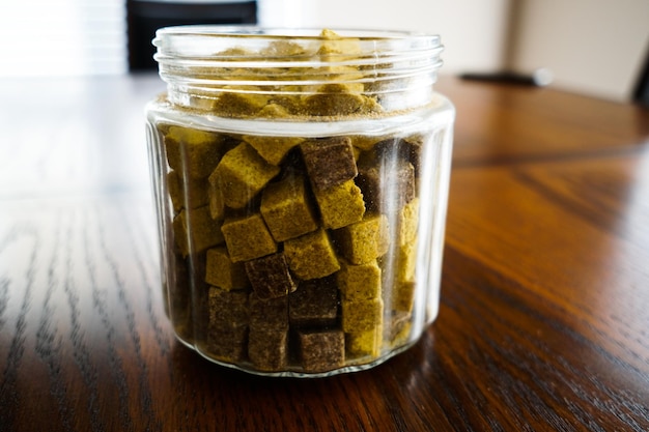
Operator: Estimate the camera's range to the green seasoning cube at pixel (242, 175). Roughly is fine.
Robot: 246 mm from the camera.
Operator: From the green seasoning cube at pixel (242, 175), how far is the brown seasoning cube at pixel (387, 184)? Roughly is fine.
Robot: 43 mm
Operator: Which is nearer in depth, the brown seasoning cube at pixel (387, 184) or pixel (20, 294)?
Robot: The brown seasoning cube at pixel (387, 184), I think.
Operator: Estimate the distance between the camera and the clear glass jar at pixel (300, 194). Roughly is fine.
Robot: The depth is 246 mm.
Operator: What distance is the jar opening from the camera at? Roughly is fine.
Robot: I'd say 250 mm.
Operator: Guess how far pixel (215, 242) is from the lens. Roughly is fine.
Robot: Depth: 259 mm.
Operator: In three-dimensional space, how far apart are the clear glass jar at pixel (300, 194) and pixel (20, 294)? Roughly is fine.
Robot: Around 126 mm.
